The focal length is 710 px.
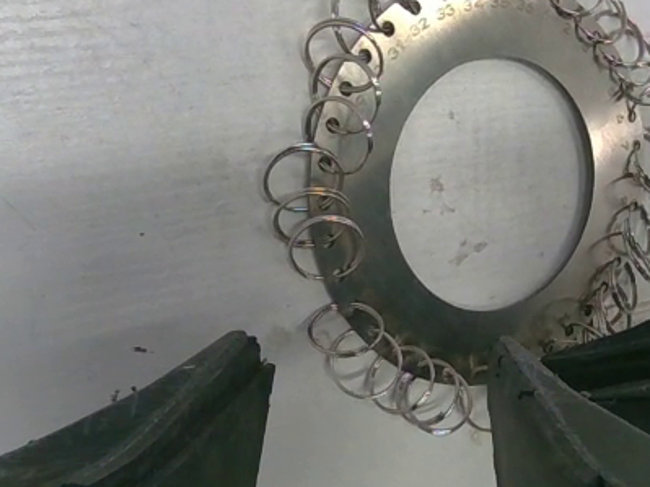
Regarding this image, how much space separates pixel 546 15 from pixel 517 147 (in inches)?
1.81

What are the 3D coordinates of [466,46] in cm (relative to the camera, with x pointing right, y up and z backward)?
(4.6, 6.4, -22.7)

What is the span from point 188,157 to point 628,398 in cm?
13.9

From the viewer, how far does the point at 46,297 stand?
0.612ft

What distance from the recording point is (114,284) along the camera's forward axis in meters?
0.193

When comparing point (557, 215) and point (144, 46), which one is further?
point (557, 215)

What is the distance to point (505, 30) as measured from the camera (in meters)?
0.232

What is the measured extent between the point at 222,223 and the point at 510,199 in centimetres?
10.3

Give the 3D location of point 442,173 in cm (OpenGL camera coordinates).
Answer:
(3.9, 2.3, -23.1)

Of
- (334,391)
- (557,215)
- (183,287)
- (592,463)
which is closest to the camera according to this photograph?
(592,463)

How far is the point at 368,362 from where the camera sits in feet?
0.748

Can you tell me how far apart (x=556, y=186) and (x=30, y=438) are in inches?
7.35

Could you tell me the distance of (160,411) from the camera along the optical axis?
10.0 centimetres

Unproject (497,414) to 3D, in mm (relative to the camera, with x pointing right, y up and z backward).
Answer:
(32, -32, -128)

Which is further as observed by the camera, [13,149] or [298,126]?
[298,126]

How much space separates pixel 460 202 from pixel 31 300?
0.434 feet

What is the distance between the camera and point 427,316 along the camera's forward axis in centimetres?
23.4

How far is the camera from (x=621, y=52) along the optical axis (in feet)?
0.837

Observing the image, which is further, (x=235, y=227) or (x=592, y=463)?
(x=235, y=227)

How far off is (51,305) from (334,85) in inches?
3.90

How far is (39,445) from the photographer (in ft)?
0.295

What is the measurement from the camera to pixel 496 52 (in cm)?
23.2

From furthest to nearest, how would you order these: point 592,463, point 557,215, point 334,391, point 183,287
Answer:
point 557,215 → point 334,391 → point 183,287 → point 592,463
